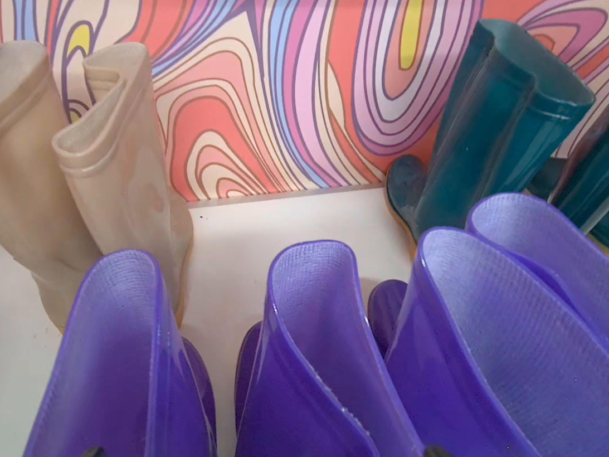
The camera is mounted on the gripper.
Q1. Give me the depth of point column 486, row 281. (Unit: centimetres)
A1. Looks like 19.8 centimetres.

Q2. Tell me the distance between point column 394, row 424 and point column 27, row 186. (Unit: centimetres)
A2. 30.3 centimetres or so.

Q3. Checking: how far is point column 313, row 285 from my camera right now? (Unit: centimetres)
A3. The depth is 19.3 centimetres.

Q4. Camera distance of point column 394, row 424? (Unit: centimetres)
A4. It's roughly 14.5 centimetres from the lens.

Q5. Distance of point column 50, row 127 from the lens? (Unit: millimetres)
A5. 300 millimetres from the camera.

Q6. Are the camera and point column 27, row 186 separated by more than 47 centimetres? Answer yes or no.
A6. No.

